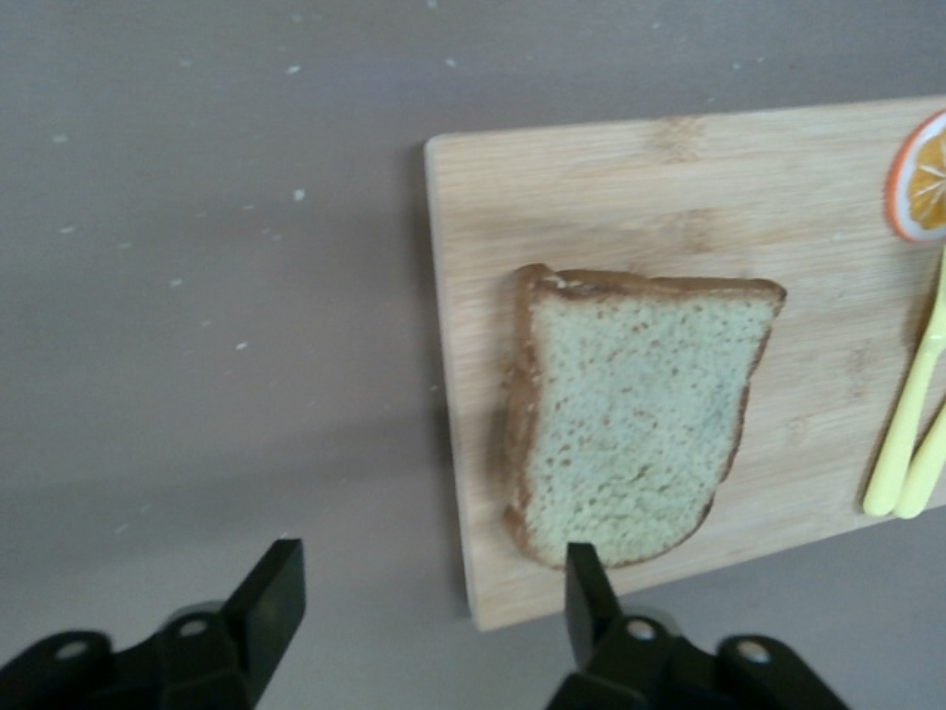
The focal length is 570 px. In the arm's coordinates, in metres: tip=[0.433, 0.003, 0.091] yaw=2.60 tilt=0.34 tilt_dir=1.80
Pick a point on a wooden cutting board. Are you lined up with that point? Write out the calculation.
Wooden cutting board: pixel (621, 193)
Spot straight below the gripper: (396, 418)
Error right in the picture ≈ 0.093 m
Error up in the picture ≈ 0.094 m
Picture right, in the arm's axes = (cos(yaw), sin(yaw)) = (cos(2.60), sin(2.60)) = (-0.857, 0.516)
Picture up, in the arm's axes = (-sin(yaw), cos(yaw)) = (-0.516, -0.857)
Move = error right × picture right + error up × picture up = 0.093 × (-0.857, 0.516) + 0.094 × (-0.516, -0.857) = (-0.128, -0.033) m
Goal = tip + move = (0.433, 0.003) + (-0.128, -0.033) = (0.305, -0.030) m
Length of the move = √((-0.128)² + (-0.033)²) = 0.132 m
Lined up (within 0.02 m)? 0.132 ≥ 0.02, so no
